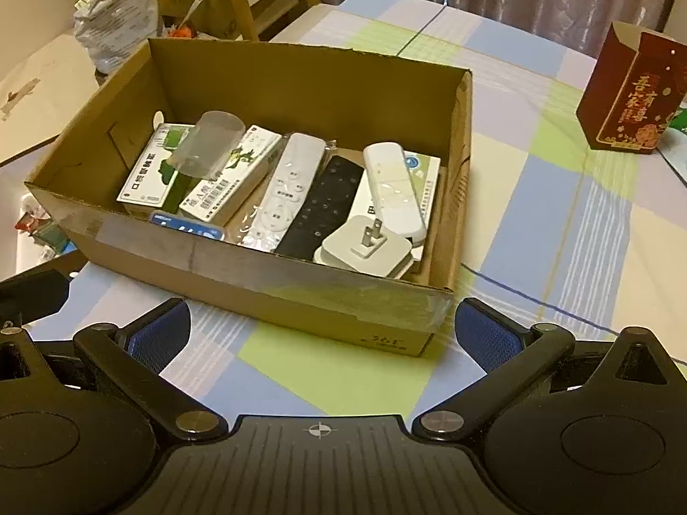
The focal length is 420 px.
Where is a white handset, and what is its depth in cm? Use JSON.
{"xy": [393, 194], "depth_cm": 36.5}
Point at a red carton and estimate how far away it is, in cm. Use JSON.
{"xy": [642, 78], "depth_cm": 34.0}
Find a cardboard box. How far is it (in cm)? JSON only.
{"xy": [281, 88], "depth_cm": 41.1}
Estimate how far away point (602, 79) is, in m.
0.396
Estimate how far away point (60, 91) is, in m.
1.081
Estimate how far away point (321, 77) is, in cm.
38.7
